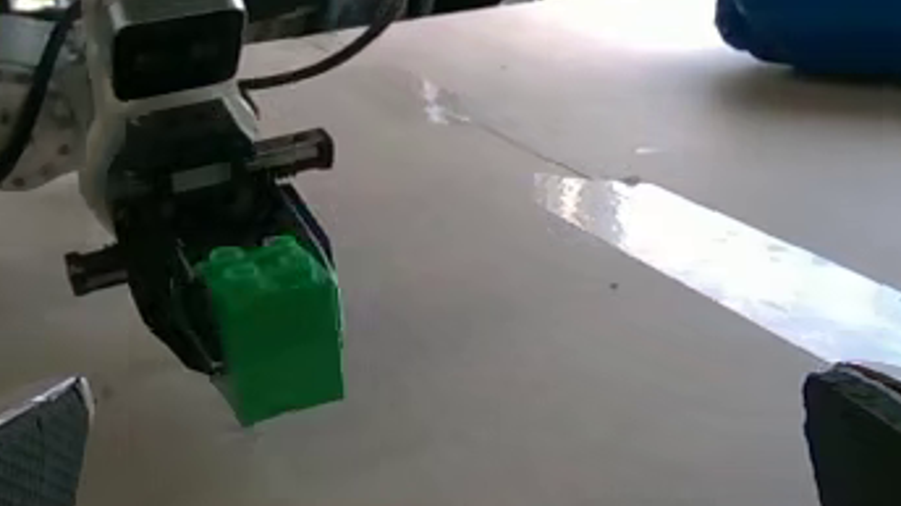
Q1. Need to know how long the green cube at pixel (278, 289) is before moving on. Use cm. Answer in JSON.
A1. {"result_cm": 4.6}

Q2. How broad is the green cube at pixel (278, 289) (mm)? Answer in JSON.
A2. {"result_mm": 32}

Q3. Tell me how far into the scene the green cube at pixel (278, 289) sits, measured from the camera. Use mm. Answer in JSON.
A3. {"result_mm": 272}

